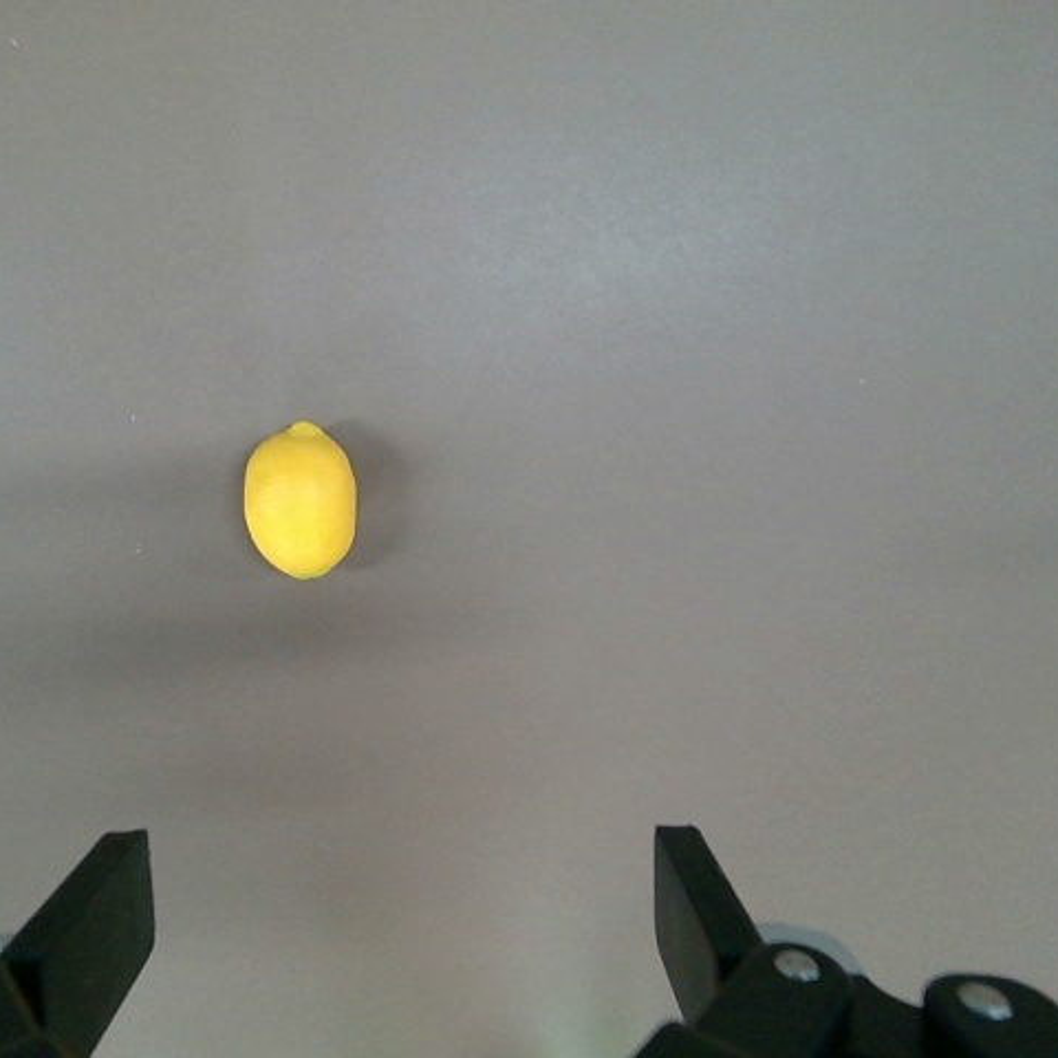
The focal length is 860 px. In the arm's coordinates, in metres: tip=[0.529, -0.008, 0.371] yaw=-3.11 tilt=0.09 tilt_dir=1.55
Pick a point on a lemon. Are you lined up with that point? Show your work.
Lemon: pixel (300, 483)
Going straight down, the gripper lands at: (438, 504)
Error right in the picture ≈ -0.074 m
Error up in the picture ≈ 0.022 m
Picture right, in the arm's axes = (cos(yaw), sin(yaw)) = (cos(-3.11), sin(-3.11)) = (-1.000, -0.032)
Picture up, in the arm's axes = (-sin(yaw), cos(yaw)) = (0.032, -1.000)
Move = error right · picture right + error up · picture up = -0.074 · (-1.000, -0.032) + 0.022 · (0.032, -1.000) = (0.075, -0.020) m
Target = tip + move = (0.529, -0.008) + (0.075, -0.020) = (0.604, -0.028) m
Distance to move = √(0.075² + (-0.020)²) = 0.078 m
Lined up (within 0.02 m)? 0.078 ≥ 0.02, so no
